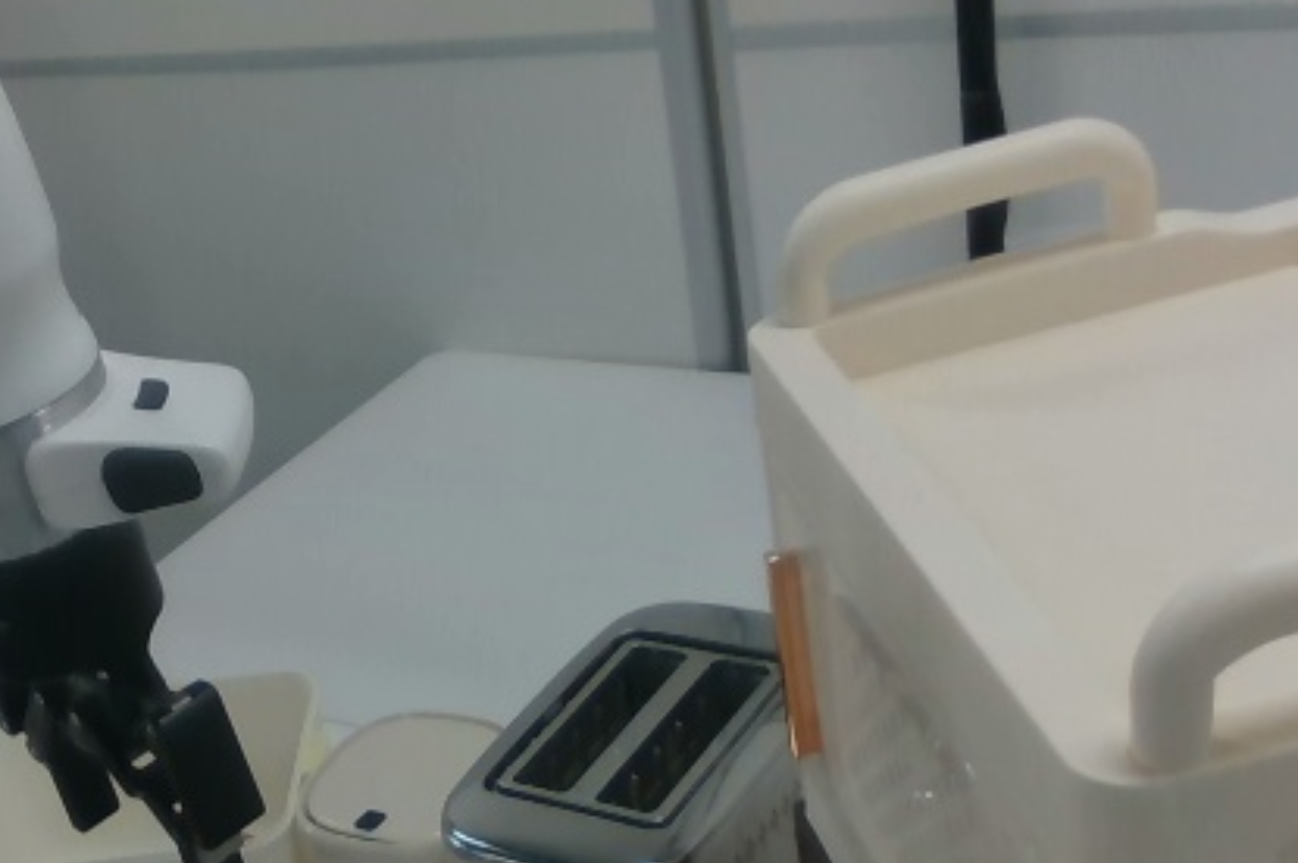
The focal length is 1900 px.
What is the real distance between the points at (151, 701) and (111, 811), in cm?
13.4
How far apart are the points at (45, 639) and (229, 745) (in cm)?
7.6
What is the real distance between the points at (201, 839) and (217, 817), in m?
0.01
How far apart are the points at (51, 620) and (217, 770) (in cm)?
8.0
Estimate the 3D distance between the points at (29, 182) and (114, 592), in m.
0.14
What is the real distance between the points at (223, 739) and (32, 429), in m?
0.13
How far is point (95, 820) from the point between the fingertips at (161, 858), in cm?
4.3
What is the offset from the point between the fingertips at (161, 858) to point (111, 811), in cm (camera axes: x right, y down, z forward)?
-2.5, -1.7, 3.1
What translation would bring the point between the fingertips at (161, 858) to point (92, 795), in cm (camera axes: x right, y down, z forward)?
-3.1, -2.4, 2.2
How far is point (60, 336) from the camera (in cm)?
62.6
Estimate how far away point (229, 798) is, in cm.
71.2
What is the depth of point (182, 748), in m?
0.67
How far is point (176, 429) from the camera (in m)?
0.63
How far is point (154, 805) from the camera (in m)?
0.71
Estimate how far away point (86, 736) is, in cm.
70.2
